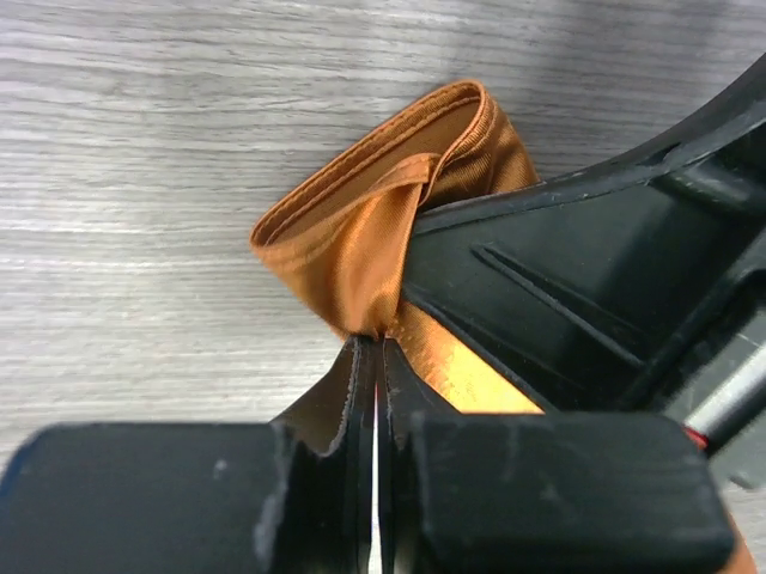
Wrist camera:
### How far apart are the jaw tips and the napkin at column 359, row 227 in m? Roughly is fine. Tell me briefly.
The gap is 0.04 m.

